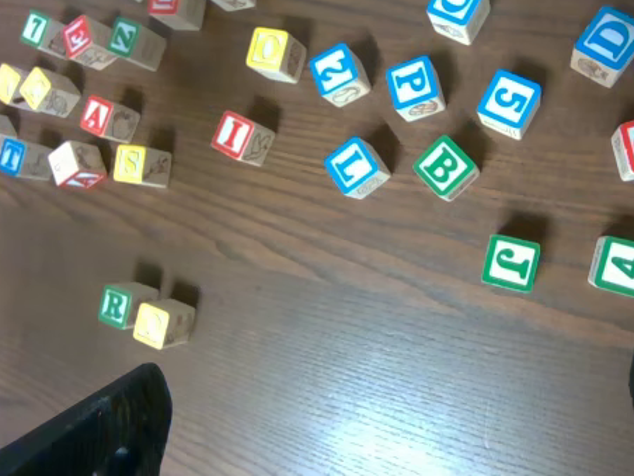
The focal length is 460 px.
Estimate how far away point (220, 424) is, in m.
0.365
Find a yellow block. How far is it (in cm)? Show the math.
Pixel: (268, 40)
Opposite edges: (263, 69), (272, 29)
Apparent size = √((272 − 263)² + (69 − 29)²) = 41 px
Physical size ≈ 3.0 cm
Depth = focal length × physical size / apparent size = 460 × 3.0 / 41 = 33.7 cm
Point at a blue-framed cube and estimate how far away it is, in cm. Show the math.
Pixel: (511, 101)
Opposite edges: (497, 129), (523, 78)
Apparent size = √((523 − 497)² + (129 − 78)²) = 57 px
Physical size ≈ 3.4 cm
Depth = focal length × physical size / apparent size = 460 × 3.4 / 57 = 27.4 cm
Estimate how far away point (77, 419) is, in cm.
7.1
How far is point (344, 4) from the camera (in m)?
0.351
